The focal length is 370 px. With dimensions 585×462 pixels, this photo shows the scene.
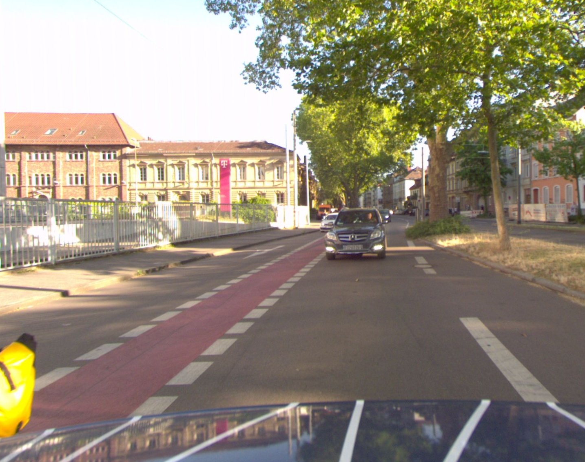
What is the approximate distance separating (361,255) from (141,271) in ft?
21.0

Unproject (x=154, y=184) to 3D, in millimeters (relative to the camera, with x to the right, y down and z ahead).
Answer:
(-19356, -6855, 59103)

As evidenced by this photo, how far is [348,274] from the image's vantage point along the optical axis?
9466 mm

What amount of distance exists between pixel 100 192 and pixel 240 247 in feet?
161

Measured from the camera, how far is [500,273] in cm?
783

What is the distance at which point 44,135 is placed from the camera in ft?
201

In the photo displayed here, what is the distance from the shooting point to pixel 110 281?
10289 millimetres

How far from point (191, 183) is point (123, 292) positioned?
50.9 meters

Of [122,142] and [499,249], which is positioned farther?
[122,142]

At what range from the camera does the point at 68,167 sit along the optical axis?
197 feet

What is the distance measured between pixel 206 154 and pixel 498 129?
52.7 meters

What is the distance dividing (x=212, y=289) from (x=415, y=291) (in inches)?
178

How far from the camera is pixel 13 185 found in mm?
60958

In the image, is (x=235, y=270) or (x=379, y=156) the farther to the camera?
(x=379, y=156)

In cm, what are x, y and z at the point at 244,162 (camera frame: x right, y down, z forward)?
(-654, -1020, 5703)

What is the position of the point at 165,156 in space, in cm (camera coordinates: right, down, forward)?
(-1785, -1101, 5859)

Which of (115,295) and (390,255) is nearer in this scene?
(115,295)

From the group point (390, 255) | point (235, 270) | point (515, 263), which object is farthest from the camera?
point (390, 255)

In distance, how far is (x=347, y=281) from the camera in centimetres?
852

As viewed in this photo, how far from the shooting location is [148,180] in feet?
194

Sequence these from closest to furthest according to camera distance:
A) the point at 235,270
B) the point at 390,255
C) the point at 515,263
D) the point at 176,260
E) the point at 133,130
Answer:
the point at 515,263
the point at 235,270
the point at 390,255
the point at 176,260
the point at 133,130

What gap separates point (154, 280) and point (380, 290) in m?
6.37

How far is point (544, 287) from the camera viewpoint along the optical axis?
619cm
